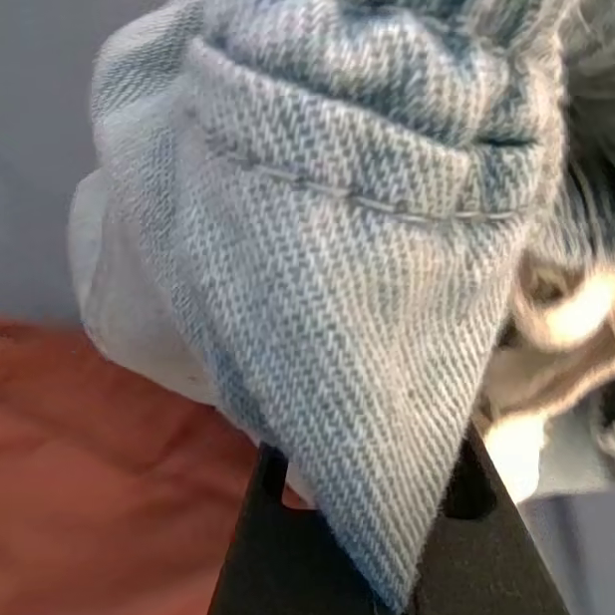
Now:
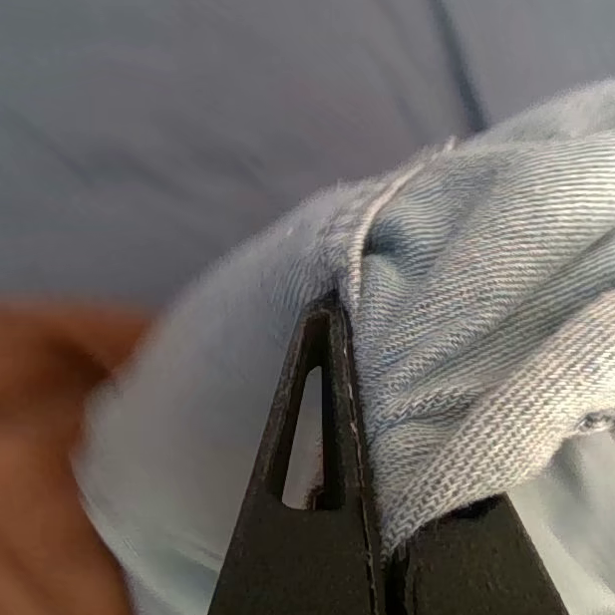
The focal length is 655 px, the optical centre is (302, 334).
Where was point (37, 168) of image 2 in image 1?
[38, 247]
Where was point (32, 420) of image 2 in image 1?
out of view
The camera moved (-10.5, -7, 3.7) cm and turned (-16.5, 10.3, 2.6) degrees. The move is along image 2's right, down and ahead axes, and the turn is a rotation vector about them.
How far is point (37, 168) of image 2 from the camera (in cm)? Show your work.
Match in image 1: (38, 247)
Lens distortion: small
With the camera's turn undone = (38, 247) rotated by (16.5, -10.3, -2.6) degrees = (-153, 39)
Disparity in x = -153 - 37 = -190 px
Pixels from centre = -153 - 302 = -455 px
Depth = (focal length * move right - pixels from centre * move ahead) / disparity = (655 * (-10.5) - (-455) * 3.7) / (-190) = (-6877.5 - (-1683.5)) / (-190) = -5194 / (-190) = 27.3 cm
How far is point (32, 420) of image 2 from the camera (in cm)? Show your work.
Match in image 1: out of view, so can't triangulate
Estimated depth ≈ 24.8 cm
